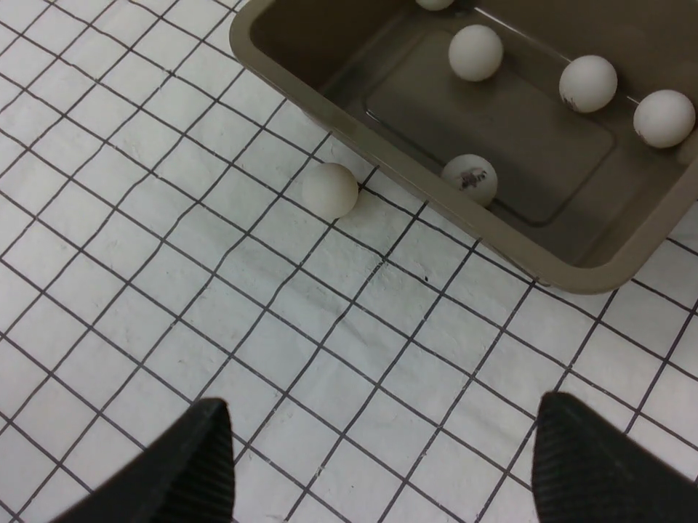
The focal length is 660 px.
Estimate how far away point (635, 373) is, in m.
0.424
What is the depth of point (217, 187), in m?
0.496
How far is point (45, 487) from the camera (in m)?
0.424
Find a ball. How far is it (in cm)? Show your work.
Position in the image: (476, 48)
Opposite edges: (448, 53), (503, 53)
Apparent span = 503 - 448 = 55 px
Actual span: about 4.2 cm
Depth = focal length * actual span / apparent span = 660 * 4.2 / 55 = 50.4 cm
